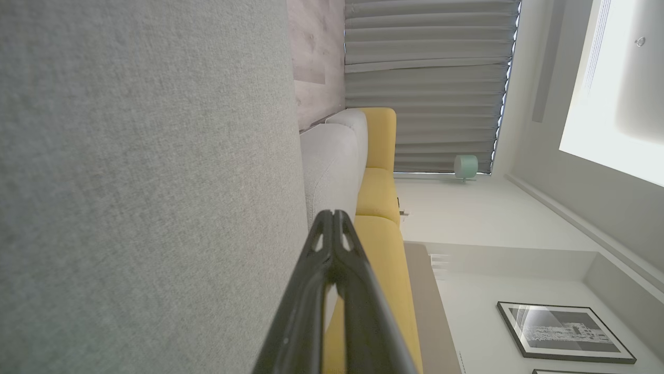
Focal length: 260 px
Point (163, 146) is how far from point (603, 22)? Report lengths in cm. Just the number. 357
Say the depth of point (245, 203). Report lengths in cm. Just the number. 21
Where along the depth axis is point (555, 177), counting from the camera? Report lengths in cm. Just the number. 266
Measured from the camera, is point (604, 213) farther than point (610, 262)? Yep.
What depth would a depth sensor at the camera report for point (163, 146)? Report lengths in cm. Just the number. 13
Q: distance between point (245, 203) and point (610, 262)? Report lengths in cm. Just the number. 257
Please tell me the depth of point (603, 22) as seen from the camera. Report lengths in cm. Just the number. 219
